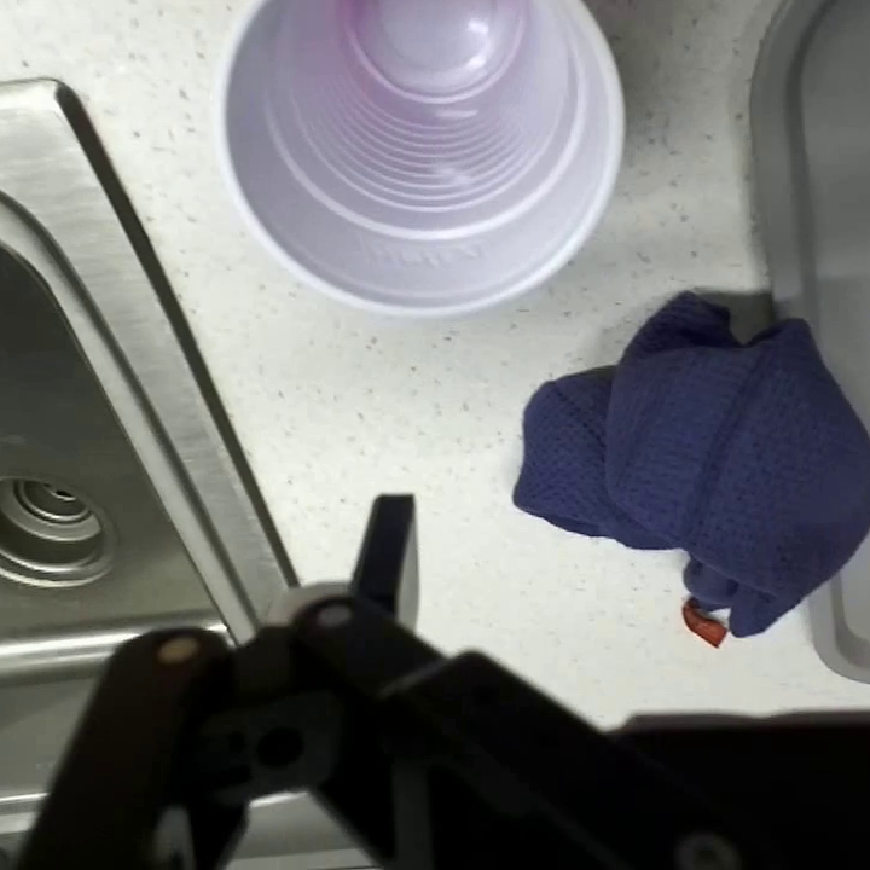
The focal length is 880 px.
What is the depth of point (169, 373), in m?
0.377
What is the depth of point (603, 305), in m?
0.364
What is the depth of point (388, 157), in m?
0.270
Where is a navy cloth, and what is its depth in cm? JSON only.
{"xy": [699, 448], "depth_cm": 31.1}
